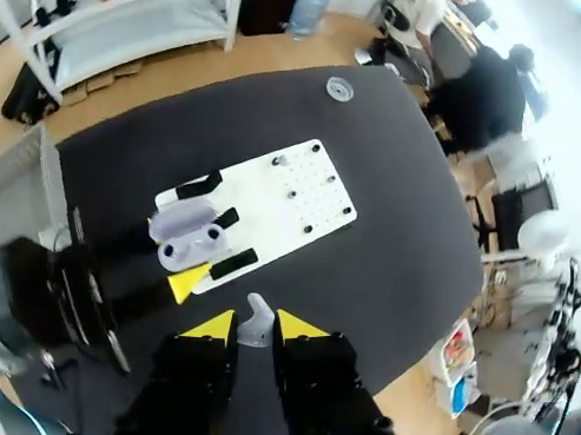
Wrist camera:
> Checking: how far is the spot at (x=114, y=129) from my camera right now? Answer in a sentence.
Seen from the camera, the spot at (x=114, y=129) lies at a depth of 33.7 centimetres.
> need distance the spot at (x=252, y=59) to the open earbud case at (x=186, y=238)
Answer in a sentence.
Measured point to point, the spot at (x=252, y=59) and the open earbud case at (x=186, y=238) are 157.1 centimetres apart.
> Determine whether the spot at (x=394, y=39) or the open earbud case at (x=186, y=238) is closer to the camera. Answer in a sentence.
Between the spot at (x=394, y=39) and the open earbud case at (x=186, y=238), the one that comes first in depth is the open earbud case at (x=186, y=238).
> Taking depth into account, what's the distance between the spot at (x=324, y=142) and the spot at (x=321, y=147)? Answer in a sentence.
The spot at (x=324, y=142) and the spot at (x=321, y=147) sit about 2.4 centimetres from each other.
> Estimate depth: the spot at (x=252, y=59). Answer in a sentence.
The spot at (x=252, y=59) appears at a camera distance of 134.4 centimetres.
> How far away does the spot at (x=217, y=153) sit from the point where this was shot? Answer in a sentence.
Looking through the camera, the spot at (x=217, y=153) is about 38.3 centimetres away.
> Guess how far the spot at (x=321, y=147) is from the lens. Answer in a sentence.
The camera's distance to the spot at (x=321, y=147) comes out to 43.4 centimetres.
